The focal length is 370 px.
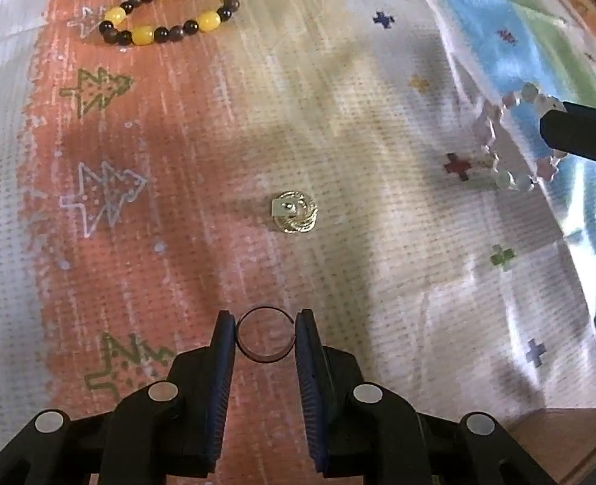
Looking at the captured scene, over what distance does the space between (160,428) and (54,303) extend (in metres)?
0.102

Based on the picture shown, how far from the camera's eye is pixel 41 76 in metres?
0.165

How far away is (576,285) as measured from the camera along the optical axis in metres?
0.185

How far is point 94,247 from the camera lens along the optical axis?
146 mm

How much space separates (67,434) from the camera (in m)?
0.059

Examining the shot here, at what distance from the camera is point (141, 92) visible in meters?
0.176

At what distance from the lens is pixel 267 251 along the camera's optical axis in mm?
164

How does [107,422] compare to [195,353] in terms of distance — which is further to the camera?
[195,353]

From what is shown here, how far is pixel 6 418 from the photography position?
0.364 feet

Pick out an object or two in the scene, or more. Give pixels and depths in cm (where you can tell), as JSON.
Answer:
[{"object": "small gold earring", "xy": [294, 213], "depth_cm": 17.2}, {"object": "thin dark ring", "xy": [265, 318]}, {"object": "yellow-and-black bead bracelet", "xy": [170, 12]}]

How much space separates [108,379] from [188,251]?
0.065 meters

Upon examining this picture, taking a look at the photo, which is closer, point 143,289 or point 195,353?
point 195,353

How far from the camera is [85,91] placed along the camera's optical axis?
0.169m

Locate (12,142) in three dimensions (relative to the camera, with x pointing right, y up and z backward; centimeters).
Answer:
(-15.0, 5.3, -15.0)

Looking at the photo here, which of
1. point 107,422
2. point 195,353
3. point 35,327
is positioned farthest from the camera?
point 35,327

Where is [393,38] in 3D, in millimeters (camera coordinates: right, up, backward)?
(69, 138, -223)

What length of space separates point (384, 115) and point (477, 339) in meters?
0.131

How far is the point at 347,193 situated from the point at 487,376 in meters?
0.117
